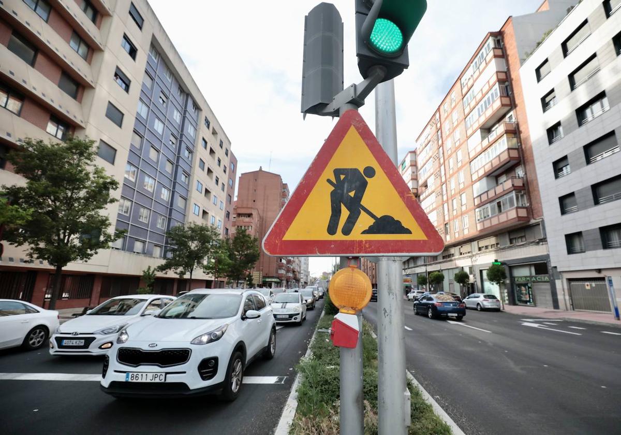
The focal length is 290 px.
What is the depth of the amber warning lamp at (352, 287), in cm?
146.3
